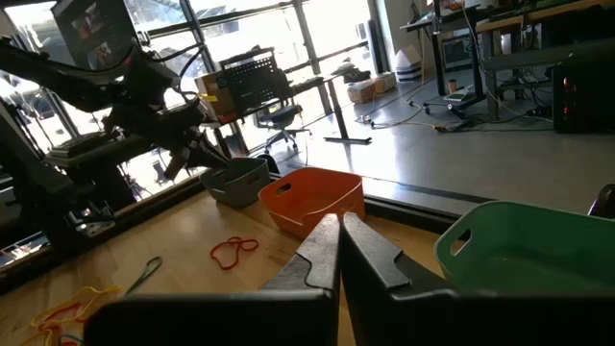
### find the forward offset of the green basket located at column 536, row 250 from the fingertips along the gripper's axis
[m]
0.136

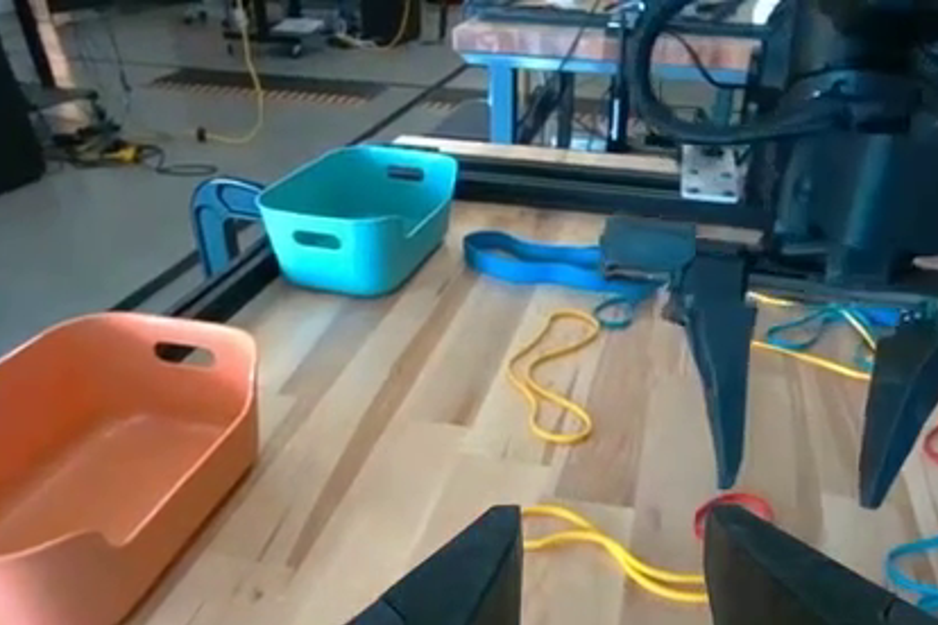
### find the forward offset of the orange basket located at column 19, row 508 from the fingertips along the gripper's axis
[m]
0.187

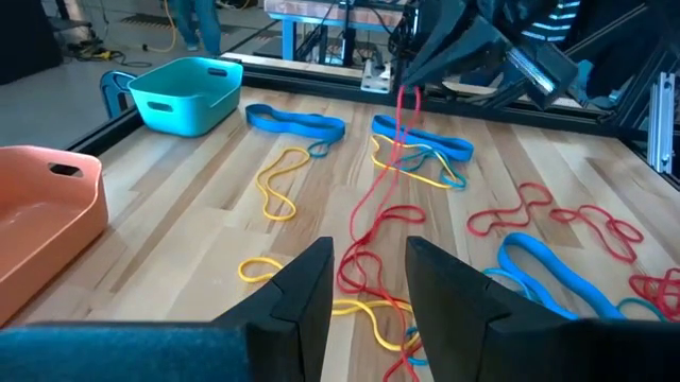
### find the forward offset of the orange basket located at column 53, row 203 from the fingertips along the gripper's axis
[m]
0.195

